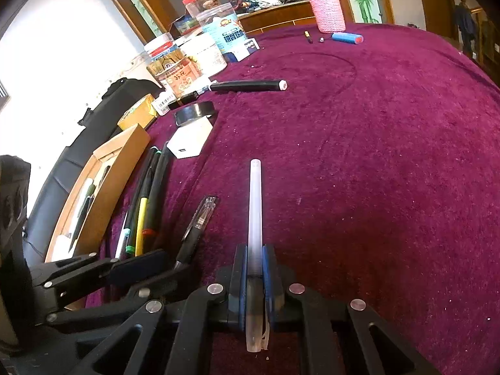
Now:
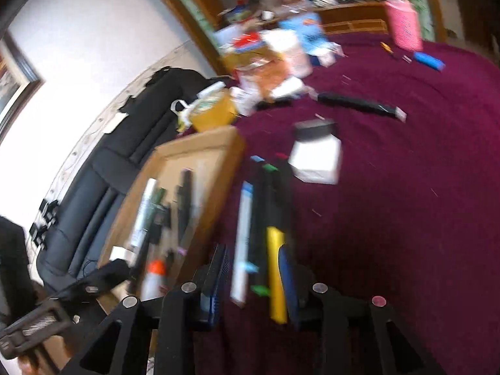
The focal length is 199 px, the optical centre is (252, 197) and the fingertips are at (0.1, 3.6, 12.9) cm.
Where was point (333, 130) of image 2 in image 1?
[210, 112]
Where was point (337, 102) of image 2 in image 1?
[228, 87]
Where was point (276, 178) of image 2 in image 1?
[156, 160]
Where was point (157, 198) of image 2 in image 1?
[90, 193]
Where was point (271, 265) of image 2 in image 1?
[138, 228]
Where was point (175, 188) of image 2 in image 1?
[98, 182]
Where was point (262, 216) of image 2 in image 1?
[140, 190]
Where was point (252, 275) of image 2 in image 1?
[128, 239]
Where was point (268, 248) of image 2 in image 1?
[138, 215]
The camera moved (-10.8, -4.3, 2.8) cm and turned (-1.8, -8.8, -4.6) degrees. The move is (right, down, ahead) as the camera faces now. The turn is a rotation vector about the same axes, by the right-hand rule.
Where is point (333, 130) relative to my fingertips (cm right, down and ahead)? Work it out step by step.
Match in image 1: (210, 112)
Lens distortion: too large to triangulate
Estimated depth ≈ 20.3 cm
Right of the camera ≈ 9.2 cm
Down from the camera ≈ -7.5 cm
From the fingertips = (right, down, depth) - fingertips = (9.2, -7.5, 20.3) - (0.1, 3.6, 12.9) = (9.1, -11.1, 7.4) cm
If I closed now, would that point be between the fingertips? no
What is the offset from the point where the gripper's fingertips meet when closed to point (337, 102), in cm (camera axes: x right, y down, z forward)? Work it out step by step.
Match in image 1: (228, 87)
Lens distortion: too large to triangulate
Estimated depth ≈ 25.1 cm
Right of the camera ≈ 12.7 cm
Down from the camera ≈ -14.1 cm
From the fingertips = (right, down, depth) - fingertips = (12.7, -14.1, 25.1) - (0.1, 3.6, 12.9) = (12.6, -17.7, 12.2) cm
If I closed now, would that point be between the fingertips? no
